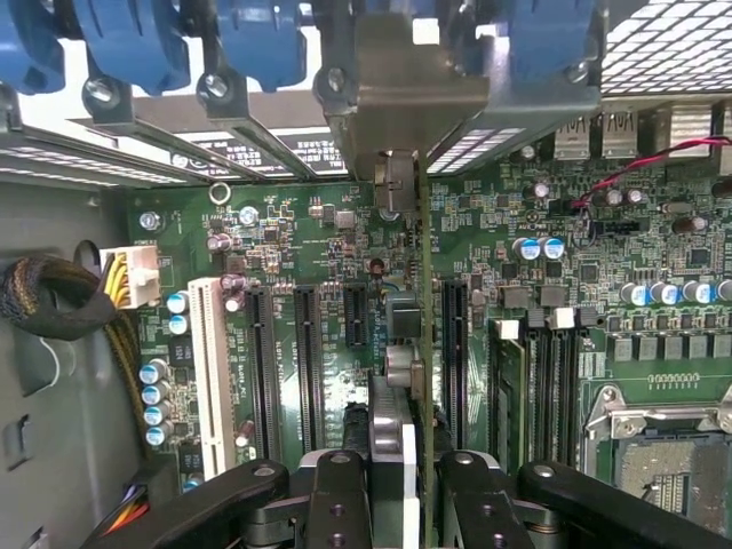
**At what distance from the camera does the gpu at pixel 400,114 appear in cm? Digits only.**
8.5

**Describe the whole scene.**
A black gripper reaches into an open computer case and holds a green card seen edge-on, above a green motherboard. The board has several expansion slots, memory slots and a processor socket at the lower right. Blue plastic latches and metal brackets run along the top, and a bundled cable sits at the left.

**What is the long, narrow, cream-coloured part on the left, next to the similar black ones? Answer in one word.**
Slot

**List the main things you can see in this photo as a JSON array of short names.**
["motherboard", "robot gripper", "expansion card", "expansion slots", "memory slots", "processor socket", "capacitors", "power connector", "cables", "blue plastic latches", "metal case"]

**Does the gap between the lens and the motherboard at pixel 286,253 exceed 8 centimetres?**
yes

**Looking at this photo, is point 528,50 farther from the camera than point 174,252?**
no

